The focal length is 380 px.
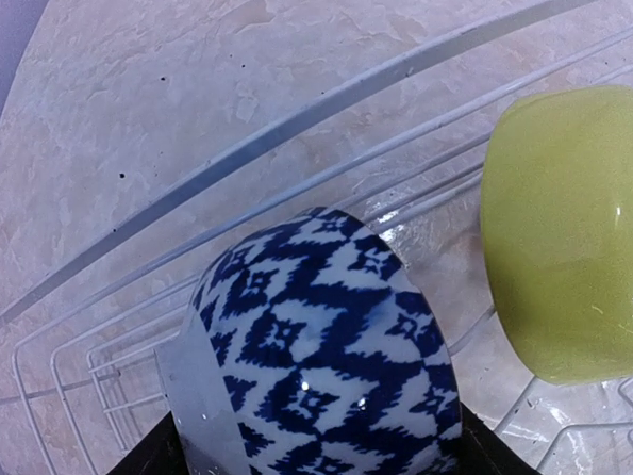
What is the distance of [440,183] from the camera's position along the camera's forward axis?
0.626ft

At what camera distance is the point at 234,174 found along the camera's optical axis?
22.3 cm

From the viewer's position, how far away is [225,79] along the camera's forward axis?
0.764 feet

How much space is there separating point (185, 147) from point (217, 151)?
26 millimetres

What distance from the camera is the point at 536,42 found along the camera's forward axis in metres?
0.181

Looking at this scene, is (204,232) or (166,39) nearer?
(204,232)

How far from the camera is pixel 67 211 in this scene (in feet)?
0.864

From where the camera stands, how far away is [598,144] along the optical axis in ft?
0.251

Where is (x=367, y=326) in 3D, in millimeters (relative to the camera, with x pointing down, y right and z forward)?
(15, 9, 63)

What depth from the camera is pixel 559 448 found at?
6.19 inches

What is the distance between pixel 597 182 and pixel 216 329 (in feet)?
0.314

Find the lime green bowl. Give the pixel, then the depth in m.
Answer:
(572, 227), 0.079 m

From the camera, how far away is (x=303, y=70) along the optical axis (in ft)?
0.715

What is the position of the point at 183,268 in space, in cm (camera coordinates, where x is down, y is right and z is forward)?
(2.0, -8.4, 22.6)

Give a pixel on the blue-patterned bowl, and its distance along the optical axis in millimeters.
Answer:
(321,366), 61 millimeters

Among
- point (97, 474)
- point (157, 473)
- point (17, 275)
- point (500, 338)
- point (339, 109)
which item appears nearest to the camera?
point (157, 473)

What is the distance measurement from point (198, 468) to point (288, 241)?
0.056 meters

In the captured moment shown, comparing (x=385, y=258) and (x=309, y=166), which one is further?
(x=309, y=166)

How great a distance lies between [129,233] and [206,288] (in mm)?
192
